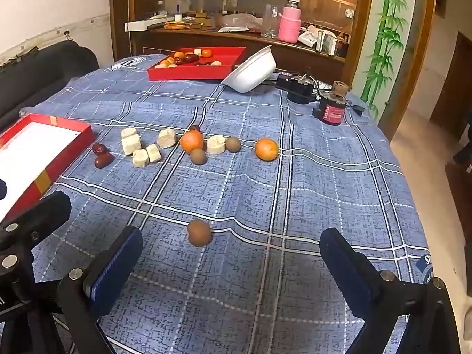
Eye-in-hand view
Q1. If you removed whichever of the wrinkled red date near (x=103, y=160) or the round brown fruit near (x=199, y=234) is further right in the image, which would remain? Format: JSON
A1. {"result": "the wrinkled red date"}

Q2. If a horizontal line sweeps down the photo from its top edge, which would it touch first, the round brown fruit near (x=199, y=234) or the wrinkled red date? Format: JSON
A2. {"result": "the wrinkled red date"}

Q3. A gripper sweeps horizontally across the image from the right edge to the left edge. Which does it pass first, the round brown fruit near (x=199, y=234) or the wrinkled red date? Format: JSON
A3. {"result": "the round brown fruit"}

